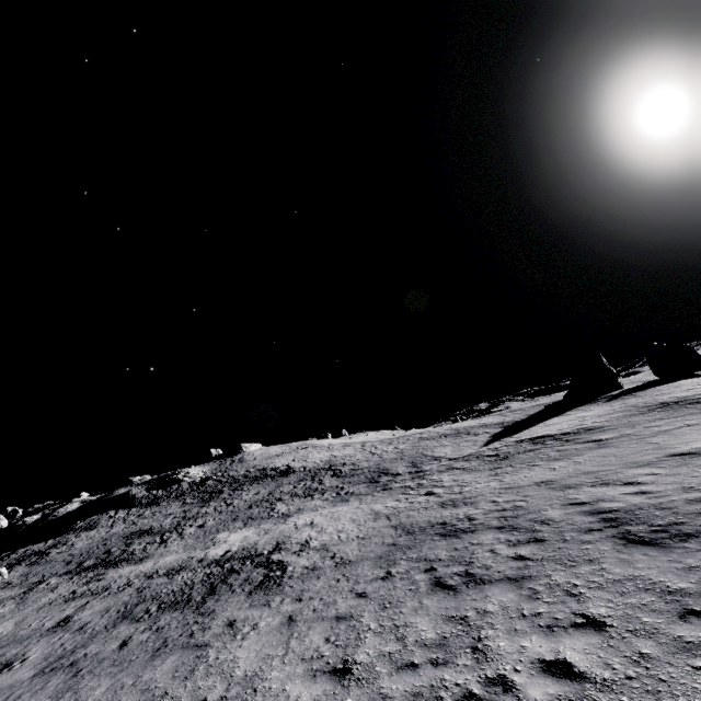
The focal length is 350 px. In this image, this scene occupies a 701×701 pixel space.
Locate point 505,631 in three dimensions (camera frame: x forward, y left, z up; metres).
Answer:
(5.73, -2.54, -4.60)

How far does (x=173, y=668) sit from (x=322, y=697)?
202 inches

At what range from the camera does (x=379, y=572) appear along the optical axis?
10609 millimetres

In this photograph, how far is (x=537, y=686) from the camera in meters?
4.41

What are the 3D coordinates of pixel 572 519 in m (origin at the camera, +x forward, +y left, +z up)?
(9.77, -6.18, -4.72)

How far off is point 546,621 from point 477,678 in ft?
5.23

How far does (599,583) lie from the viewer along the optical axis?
6.24m

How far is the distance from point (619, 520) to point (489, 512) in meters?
5.34

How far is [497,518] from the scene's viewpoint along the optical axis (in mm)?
12195

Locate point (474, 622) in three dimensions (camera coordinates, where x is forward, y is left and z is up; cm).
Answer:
(627, -223, -487)

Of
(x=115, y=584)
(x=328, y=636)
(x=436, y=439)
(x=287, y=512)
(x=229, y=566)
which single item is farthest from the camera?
(x=436, y=439)

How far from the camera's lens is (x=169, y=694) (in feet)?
23.7

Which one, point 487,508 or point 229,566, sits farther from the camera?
point 229,566

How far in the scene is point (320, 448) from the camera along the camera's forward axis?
6450cm

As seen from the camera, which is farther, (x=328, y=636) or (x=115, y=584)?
(x=115, y=584)

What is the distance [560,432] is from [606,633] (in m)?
25.9

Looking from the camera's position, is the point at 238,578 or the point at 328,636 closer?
the point at 328,636

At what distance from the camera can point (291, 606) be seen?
1008 cm

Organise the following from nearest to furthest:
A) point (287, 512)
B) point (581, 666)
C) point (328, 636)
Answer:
1. point (581, 666)
2. point (328, 636)
3. point (287, 512)

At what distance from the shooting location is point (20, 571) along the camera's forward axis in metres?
32.8

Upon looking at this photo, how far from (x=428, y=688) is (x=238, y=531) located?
24.9m

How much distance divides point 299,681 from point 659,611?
19.3ft

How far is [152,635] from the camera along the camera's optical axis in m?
11.2
